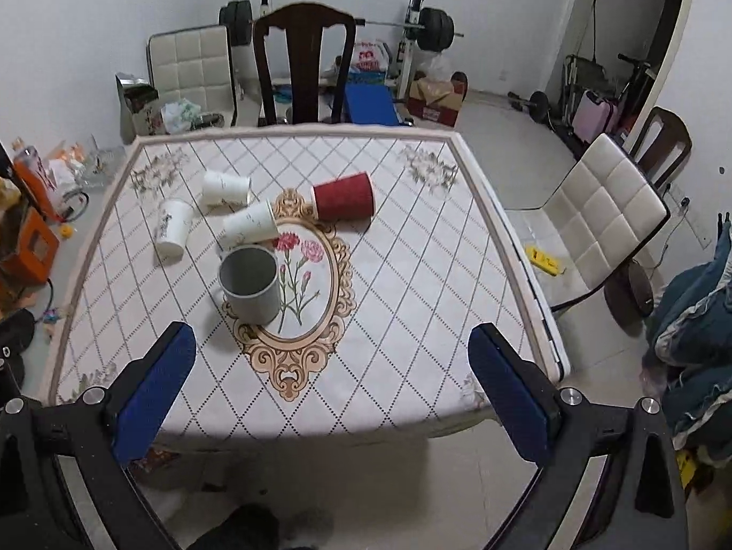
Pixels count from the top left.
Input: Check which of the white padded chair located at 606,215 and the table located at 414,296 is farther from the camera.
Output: white padded chair
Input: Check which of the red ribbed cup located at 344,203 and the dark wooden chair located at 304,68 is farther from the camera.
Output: dark wooden chair
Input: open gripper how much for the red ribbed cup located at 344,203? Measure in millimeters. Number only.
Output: 102
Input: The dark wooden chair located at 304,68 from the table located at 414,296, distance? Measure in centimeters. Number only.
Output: 108.7
